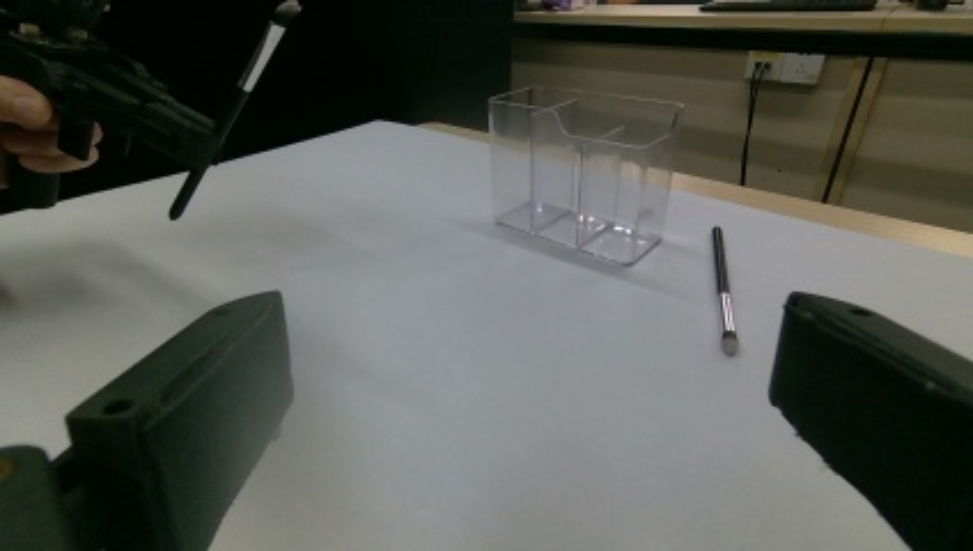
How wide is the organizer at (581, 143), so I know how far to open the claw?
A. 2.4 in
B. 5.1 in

B

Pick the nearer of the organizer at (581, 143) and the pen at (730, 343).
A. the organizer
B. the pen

B

